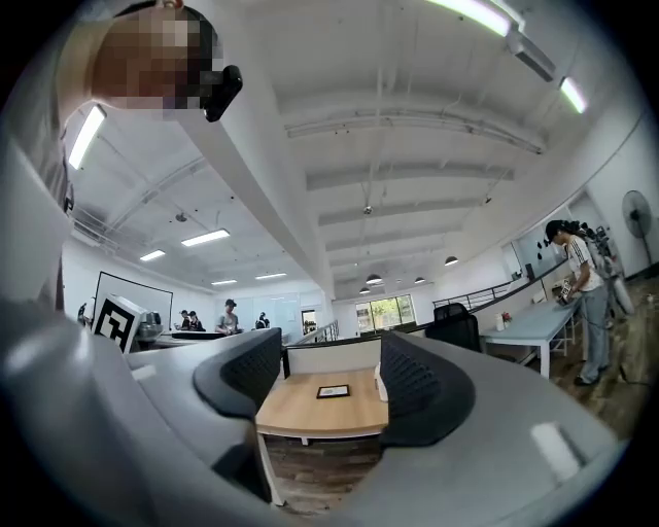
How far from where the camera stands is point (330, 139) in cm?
207.5

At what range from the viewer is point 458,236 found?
5.68 metres

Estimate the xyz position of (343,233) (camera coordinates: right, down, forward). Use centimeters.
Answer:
(47.6, -81.4, 502.9)

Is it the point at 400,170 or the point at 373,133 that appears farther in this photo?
the point at 400,170

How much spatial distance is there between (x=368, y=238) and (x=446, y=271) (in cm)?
443.7

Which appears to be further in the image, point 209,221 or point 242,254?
point 242,254

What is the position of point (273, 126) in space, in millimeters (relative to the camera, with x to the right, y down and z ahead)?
(-580, -1384, 1292)

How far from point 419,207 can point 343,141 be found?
3136 mm

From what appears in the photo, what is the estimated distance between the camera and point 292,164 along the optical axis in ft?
6.66

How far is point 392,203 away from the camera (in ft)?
13.08

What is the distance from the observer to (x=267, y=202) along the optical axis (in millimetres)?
1206

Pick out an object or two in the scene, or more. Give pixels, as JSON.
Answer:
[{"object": "bottle", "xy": [380, 384]}]

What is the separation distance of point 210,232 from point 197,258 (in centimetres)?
388.3

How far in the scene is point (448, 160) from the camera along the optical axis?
2438 mm

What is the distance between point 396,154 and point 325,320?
556.1cm

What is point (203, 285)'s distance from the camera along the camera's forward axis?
5555 millimetres

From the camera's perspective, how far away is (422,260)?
697.6 centimetres

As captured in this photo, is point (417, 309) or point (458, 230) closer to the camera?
point (458, 230)
